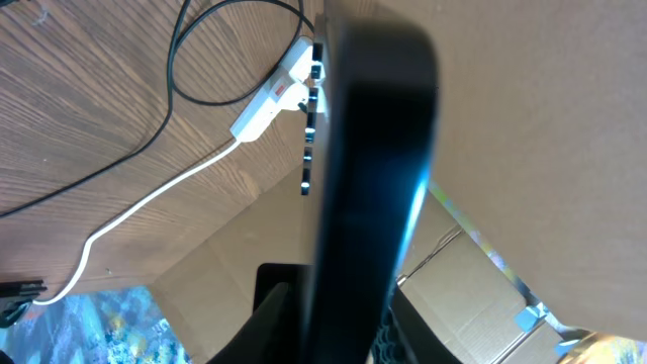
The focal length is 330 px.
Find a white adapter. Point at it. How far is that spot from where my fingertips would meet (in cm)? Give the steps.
Where the fingertips would meet: at (321, 298), depth ≈ 9.5 cm
White adapter: at (281, 92), depth ≈ 49.8 cm
Ahead = object depth - fingertip depth = 49.8 - 9.5 = 40.3 cm
Right of the fingertips ≈ -6.4 cm
Down from the fingertips ≈ -17.0 cm
Total distance = √(ahead² + right² + down²) = √(40.3² + (-6.4)² + (-17.0)²) = 44.2 cm
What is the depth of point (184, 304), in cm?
92.8
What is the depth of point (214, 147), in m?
0.58
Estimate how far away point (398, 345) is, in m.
0.07
